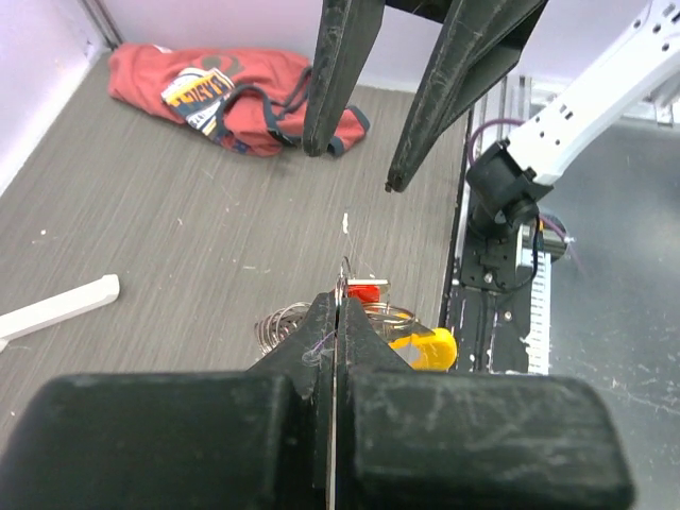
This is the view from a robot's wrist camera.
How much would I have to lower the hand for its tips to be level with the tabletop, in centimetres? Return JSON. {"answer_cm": 38.0}
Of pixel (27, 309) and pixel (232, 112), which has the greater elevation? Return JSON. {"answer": "pixel (232, 112)"}
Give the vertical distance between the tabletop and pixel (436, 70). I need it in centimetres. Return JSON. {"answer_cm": 44.2}
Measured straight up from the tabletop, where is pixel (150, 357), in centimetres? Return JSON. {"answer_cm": 0.0}
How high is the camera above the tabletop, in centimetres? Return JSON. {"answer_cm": 52.1}
